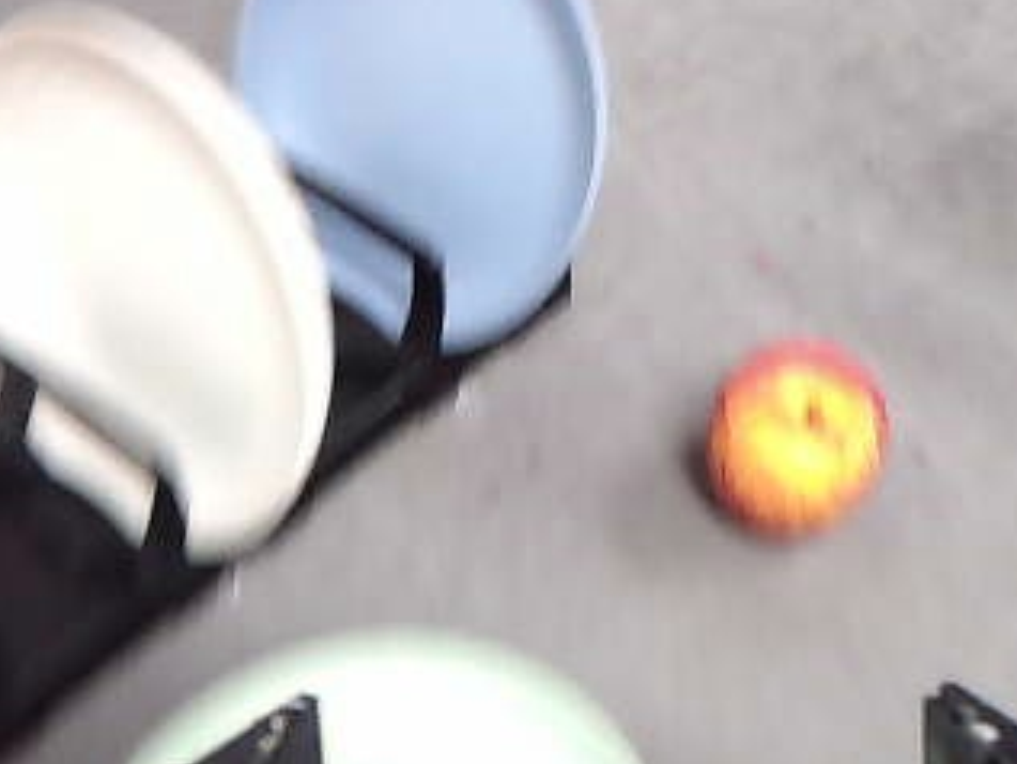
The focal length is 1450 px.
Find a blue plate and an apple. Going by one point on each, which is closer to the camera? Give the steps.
Blue plate: at (421, 59), depth ≈ 62.2 cm
Apple: at (800, 418), depth ≈ 55.7 cm
Comparison: 55.7 < 62.2
Closer: apple
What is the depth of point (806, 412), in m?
0.559
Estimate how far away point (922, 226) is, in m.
0.713
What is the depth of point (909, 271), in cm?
69.4
